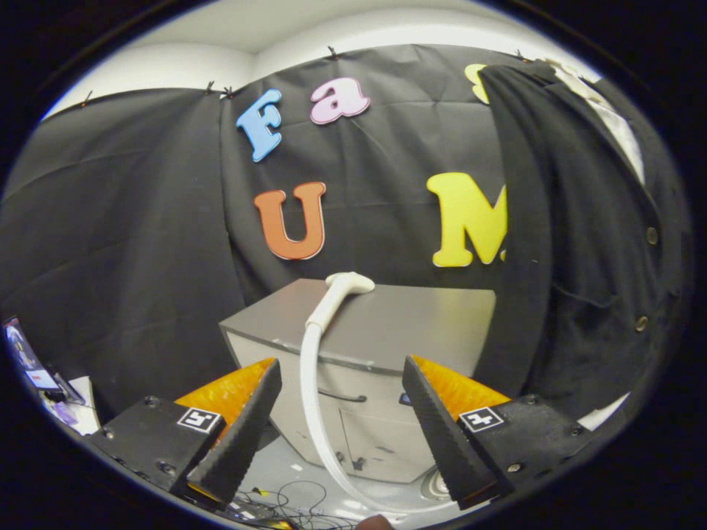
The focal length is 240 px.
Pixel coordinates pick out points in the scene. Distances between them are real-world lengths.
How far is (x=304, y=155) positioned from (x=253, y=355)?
66.2 cm

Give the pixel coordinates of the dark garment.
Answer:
[575,242]

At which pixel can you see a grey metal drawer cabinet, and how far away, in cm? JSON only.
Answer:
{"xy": [428, 324], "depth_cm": 38.3}

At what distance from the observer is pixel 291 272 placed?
0.811 meters

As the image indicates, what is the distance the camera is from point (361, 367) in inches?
11.76

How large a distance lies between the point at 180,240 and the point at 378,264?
2.351ft

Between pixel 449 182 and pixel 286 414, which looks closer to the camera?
pixel 286 414

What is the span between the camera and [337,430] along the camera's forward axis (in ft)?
1.222

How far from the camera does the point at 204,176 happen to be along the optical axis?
28.77 inches

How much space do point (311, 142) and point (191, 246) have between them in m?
0.602

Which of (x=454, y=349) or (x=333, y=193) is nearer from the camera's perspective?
(x=454, y=349)

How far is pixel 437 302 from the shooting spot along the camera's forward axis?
46.9cm

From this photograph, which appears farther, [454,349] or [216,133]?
[216,133]

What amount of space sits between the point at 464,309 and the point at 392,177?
452 millimetres

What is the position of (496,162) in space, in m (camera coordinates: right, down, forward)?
(0.410, -0.338, 0.525)

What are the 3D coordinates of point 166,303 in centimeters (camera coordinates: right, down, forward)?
(-68.7, 16.1, 66.1)

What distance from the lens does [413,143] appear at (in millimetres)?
584

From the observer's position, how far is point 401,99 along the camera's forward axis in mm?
541

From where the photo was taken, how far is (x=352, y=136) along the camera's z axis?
0.621 m
